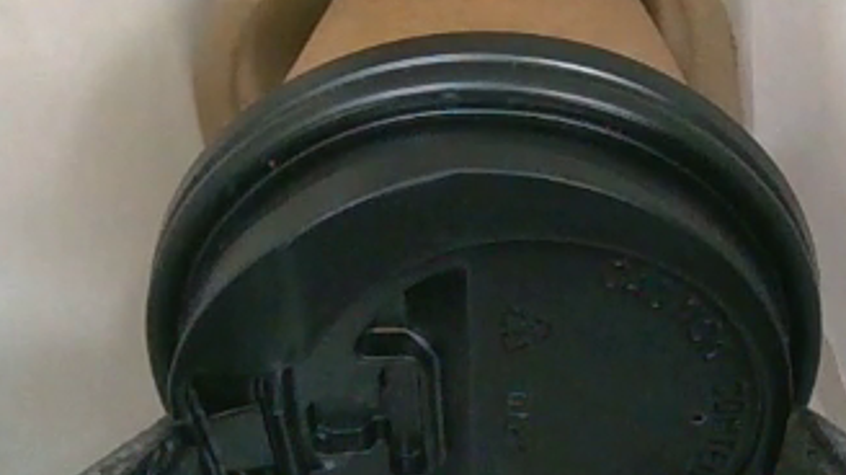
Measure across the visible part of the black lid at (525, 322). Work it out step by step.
Real size ≈ 8.4 cm
Endpoints: (150, 343), (817, 306)
Size in pixels = √((817 − 150)² + (343 − 306)²) = 668 px
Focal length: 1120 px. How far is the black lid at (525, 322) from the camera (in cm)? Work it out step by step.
Distance = focal length × real size / size in pixels = 1120 × 8.4 / 668 = 14.1 cm
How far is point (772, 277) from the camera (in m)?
0.140
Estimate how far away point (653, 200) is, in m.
0.129
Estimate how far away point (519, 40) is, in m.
0.134
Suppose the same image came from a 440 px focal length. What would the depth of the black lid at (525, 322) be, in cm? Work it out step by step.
Distance = focal length × real size / size in pixels = 440 × 8.4 / 668 = 5.5 cm
